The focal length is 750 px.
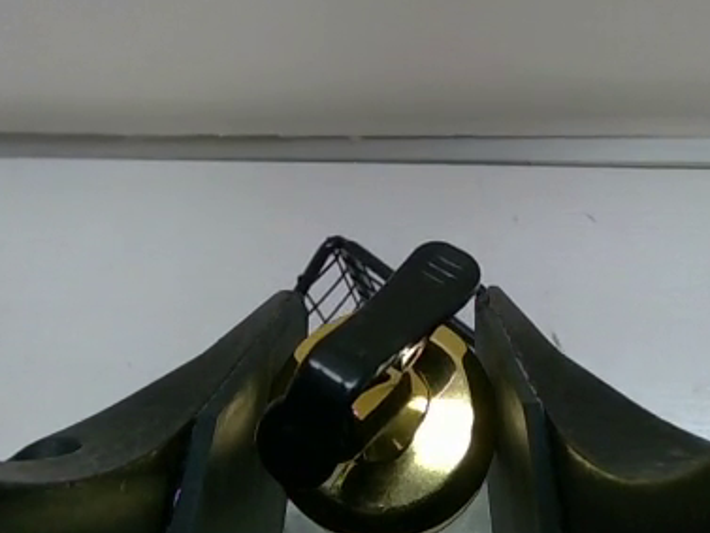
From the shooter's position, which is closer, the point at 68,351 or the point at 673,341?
the point at 673,341

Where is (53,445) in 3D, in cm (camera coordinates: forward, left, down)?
(8.1, 3.1, 1.8)

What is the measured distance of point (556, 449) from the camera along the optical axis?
7.0 centimetres

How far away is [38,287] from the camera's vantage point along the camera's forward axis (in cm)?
49.9

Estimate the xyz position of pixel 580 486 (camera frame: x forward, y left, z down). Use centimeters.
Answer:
(5.2, -1.6, 1.5)

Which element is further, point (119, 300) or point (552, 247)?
point (119, 300)

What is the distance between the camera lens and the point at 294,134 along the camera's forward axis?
533 millimetres

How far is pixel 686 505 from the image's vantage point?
39 mm

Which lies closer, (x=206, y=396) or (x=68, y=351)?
(x=206, y=396)

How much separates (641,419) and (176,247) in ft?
1.442

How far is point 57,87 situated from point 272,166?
0.158m

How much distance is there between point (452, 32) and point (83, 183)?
0.911ft

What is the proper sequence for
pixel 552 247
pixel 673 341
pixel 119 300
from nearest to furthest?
pixel 673 341 → pixel 552 247 → pixel 119 300

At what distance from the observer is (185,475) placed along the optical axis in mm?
74

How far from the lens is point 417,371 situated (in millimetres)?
117

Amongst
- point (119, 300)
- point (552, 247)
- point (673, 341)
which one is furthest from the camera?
point (119, 300)

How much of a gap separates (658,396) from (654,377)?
10mm

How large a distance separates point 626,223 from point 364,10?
20.4cm

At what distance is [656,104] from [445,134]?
0.141m

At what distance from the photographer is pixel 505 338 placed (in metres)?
0.111

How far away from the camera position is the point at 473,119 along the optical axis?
0.496 metres

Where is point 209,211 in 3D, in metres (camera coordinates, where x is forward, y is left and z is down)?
(0.502, 0.095, -0.037)

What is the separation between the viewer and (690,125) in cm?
47.2
